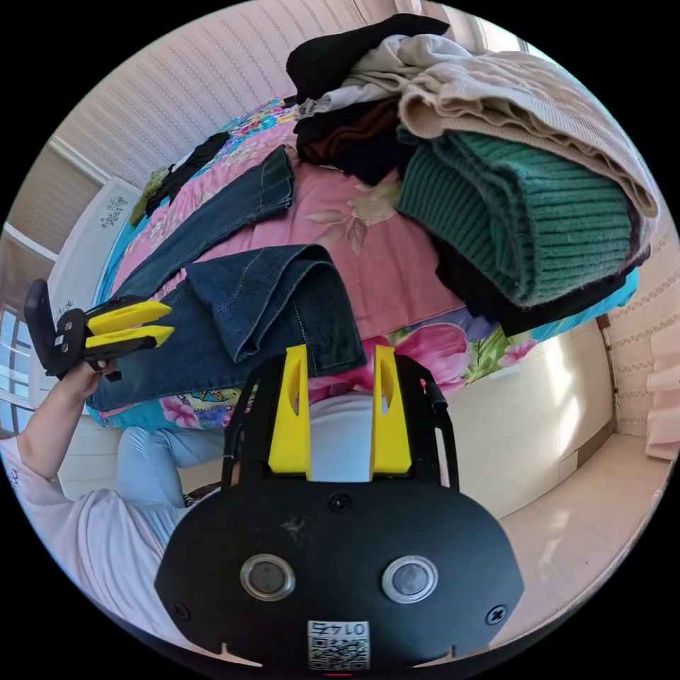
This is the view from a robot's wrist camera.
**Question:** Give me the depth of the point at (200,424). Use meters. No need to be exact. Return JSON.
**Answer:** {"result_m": 0.33}

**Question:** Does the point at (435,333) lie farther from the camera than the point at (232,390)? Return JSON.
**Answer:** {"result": false}

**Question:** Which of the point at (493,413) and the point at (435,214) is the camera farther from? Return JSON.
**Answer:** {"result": "point at (493,413)"}

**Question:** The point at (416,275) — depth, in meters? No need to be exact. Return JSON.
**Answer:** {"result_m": 0.20}

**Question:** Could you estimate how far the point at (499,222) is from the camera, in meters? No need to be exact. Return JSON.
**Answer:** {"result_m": 0.10}

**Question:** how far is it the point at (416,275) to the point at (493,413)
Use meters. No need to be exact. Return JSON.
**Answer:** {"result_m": 0.74}

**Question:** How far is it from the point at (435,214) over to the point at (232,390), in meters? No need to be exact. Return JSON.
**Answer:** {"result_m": 0.33}

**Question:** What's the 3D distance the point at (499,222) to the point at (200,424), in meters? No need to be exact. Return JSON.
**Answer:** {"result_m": 0.53}

